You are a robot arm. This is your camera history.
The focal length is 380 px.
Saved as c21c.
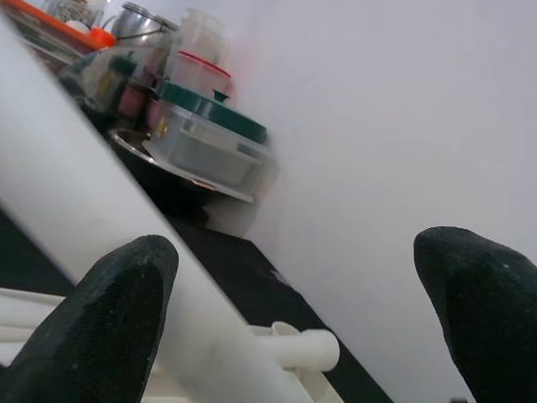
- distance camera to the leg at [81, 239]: 9.3 centimetres
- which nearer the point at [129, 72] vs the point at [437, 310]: the point at [437, 310]
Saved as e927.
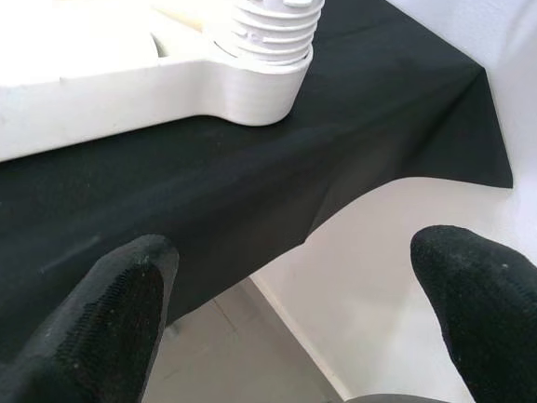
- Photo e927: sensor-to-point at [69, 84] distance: 16.1 centimetres
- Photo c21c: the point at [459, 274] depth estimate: 8.2 centimetres
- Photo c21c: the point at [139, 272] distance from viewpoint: 7.8 centimetres
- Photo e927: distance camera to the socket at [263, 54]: 19.5 centimetres
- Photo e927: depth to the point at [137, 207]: 18.5 centimetres
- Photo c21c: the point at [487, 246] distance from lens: 8.1 centimetres
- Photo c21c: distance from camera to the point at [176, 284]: 10.9 centimetres
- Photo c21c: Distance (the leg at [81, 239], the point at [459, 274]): 8.8 centimetres
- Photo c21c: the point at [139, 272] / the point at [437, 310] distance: 7.0 centimetres
